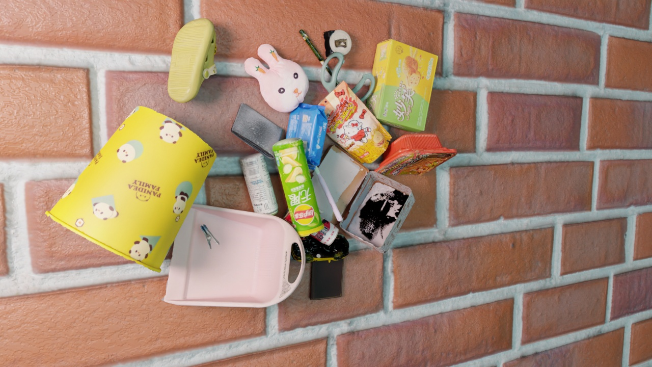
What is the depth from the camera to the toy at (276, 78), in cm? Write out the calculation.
Edges: (248, 58), (297, 107)
True size parallel to the image plane ≈ 16.2 cm
Size in pixels = √((297 − 248)² + (107 − 58)²) = 69 px
Focal length ≈ 470 px
Depth = focal length × true size ÷ size in pixels = 470 × 16.2 ÷ 69 = 110.3 cm
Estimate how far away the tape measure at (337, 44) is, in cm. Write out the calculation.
Edges: (324, 43), (351, 43)
True size parallel to the image plane ≈ 6.9 cm
Size in pixels = 351 − 324 = 27 px
Depth = focal length × true size ÷ size in pixels = 470 × 6.9 ÷ 27 = 120.1 cm
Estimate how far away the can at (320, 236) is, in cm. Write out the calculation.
Edges: (288, 212), (334, 240)
True size parallel to the image plane ≈ 13.2 cm
Size in pixels = √((334 − 288)² + (240 − 212)²) = 54 px
Depth = focal length × true size ÷ size in pixels = 470 × 13.2 ÷ 54 = 114.9 cm
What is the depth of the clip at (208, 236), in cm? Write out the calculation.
Edges: (201, 225), (211, 247)
True size parallel to the image plane ≈ 5.5 cm
Size in pixels = √((211 − 201)² + (247 − 225)²) = 24 px
Depth = focal length × true size ÷ size in pixels = 470 × 5.5 ÷ 24 = 107.7 cm
